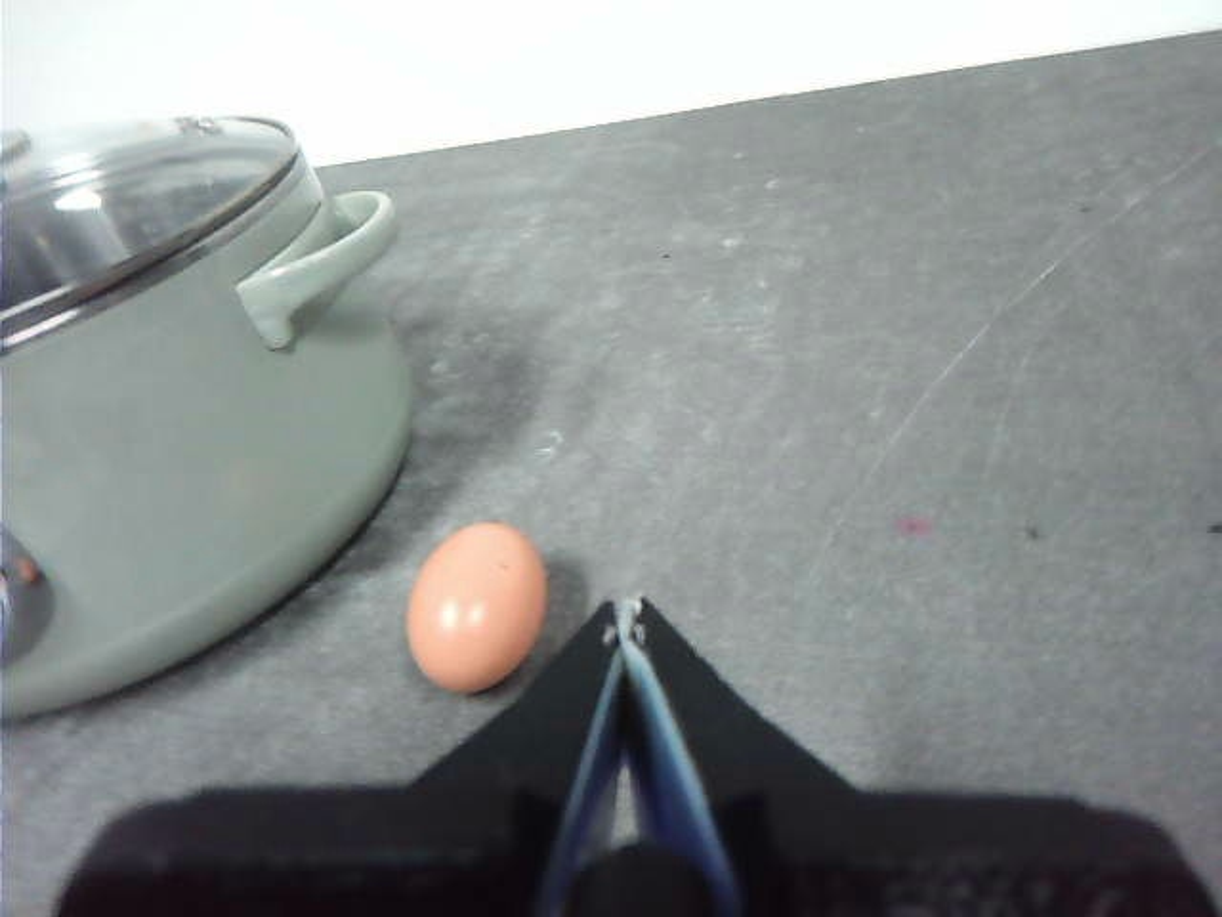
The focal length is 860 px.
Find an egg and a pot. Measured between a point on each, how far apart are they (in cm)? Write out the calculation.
Egg: at (478, 602), depth ≈ 26.1 cm
Pot: at (210, 402), depth ≈ 27.1 cm
Difference in the image plane ≈ 10.5 cm
Depth difference = 27.1 - 26.1 = 1.0 cm
Total distance = √(difference in the image plane² + depth difference²) = √(10.5² + 1.0²) = 10.5 cm
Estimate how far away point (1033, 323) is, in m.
0.37
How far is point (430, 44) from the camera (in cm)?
74.0
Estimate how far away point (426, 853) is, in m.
0.05
